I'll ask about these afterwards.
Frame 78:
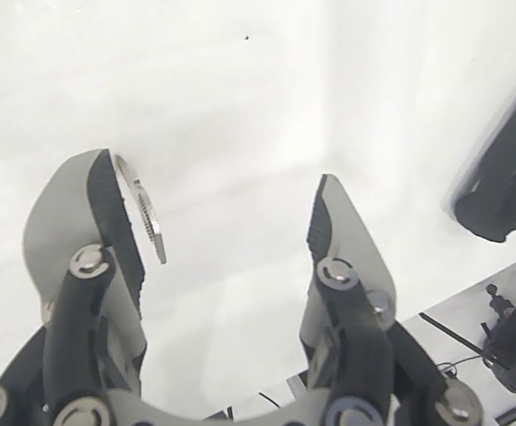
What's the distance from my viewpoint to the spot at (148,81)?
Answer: 14.9cm.
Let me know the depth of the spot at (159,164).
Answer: 17.4cm.
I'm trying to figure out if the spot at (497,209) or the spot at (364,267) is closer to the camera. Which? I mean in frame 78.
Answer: The spot at (364,267).
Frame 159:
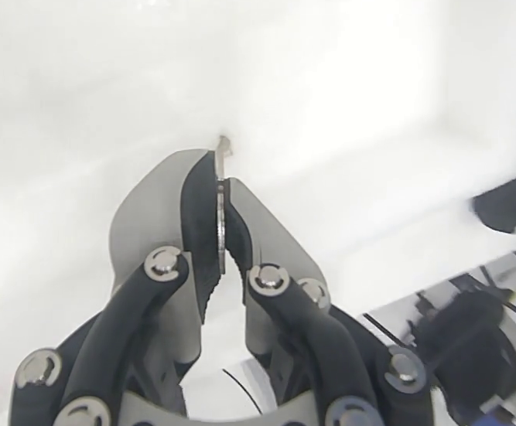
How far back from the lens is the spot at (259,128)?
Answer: 17.6cm.
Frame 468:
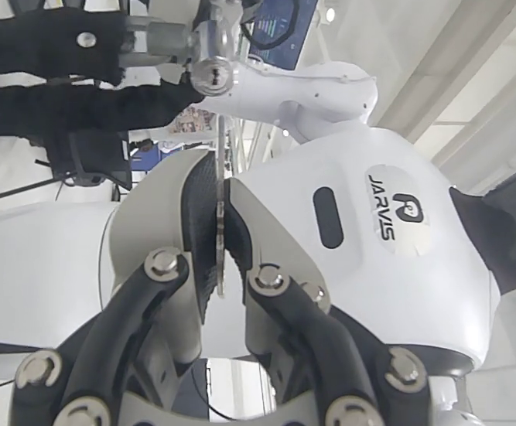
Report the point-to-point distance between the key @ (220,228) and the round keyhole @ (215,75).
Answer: 6.7cm.
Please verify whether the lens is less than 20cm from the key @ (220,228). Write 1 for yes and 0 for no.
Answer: 1
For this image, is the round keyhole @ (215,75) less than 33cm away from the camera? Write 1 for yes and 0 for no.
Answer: 1
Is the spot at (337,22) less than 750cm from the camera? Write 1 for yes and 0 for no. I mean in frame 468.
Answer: 1
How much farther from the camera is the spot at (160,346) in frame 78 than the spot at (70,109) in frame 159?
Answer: 12.4cm.
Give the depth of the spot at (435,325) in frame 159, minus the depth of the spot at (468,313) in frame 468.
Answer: 150.6cm.
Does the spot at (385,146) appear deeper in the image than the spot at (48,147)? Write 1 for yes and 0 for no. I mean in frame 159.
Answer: 1
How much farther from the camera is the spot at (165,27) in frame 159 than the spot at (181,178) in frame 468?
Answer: 2.2cm.
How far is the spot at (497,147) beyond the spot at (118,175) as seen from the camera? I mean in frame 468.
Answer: 231.0cm.
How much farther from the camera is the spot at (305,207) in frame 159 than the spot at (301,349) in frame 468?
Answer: 14.6cm.
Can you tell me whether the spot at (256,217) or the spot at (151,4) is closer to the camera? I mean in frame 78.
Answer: The spot at (151,4).
